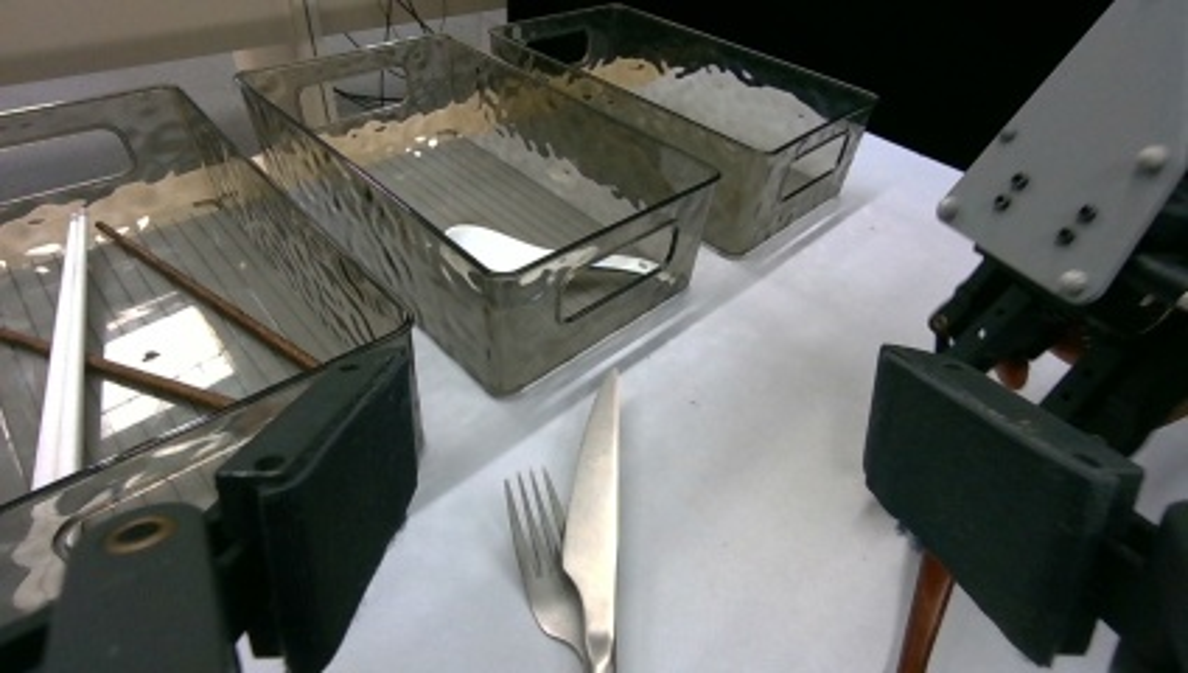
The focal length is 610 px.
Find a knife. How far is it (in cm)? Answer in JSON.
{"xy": [592, 522], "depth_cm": 23.6}
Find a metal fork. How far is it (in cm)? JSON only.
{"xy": [556, 601], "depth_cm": 22.5}
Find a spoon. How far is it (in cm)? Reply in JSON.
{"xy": [497, 248], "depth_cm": 35.3}
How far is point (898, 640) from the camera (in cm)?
22.8
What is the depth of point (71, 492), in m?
0.164
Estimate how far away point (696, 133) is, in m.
0.371
